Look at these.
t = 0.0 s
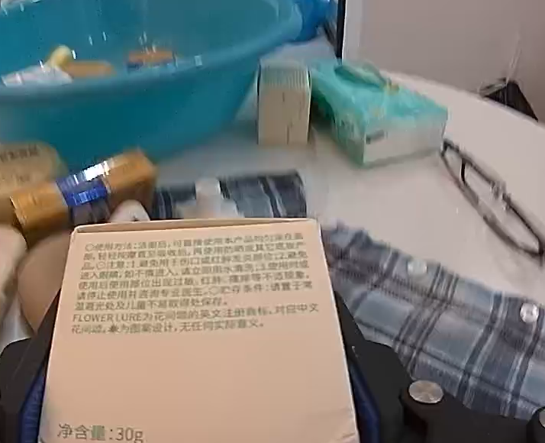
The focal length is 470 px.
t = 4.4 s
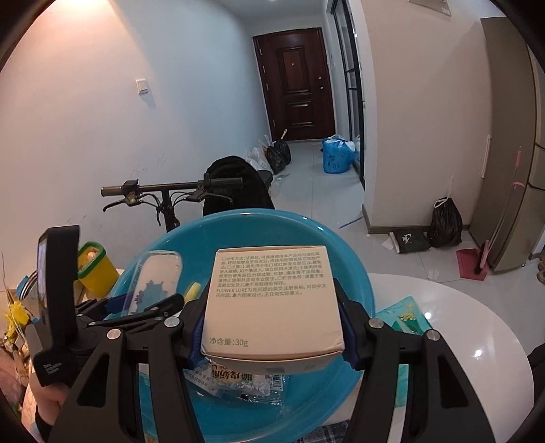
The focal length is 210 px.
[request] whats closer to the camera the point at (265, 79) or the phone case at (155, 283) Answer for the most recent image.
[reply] It looks like the phone case at (155, 283) is nearer.
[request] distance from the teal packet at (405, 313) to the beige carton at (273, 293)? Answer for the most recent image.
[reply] 8.3 inches or so.
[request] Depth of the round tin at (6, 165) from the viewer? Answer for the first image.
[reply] That's 10.3 inches.
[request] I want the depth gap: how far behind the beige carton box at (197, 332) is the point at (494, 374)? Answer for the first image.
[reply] 5.3 inches more distance.
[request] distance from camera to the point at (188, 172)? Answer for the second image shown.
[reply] 53.5 inches, roughly.
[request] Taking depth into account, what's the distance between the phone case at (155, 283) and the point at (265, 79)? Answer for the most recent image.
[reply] ~150.9 inches
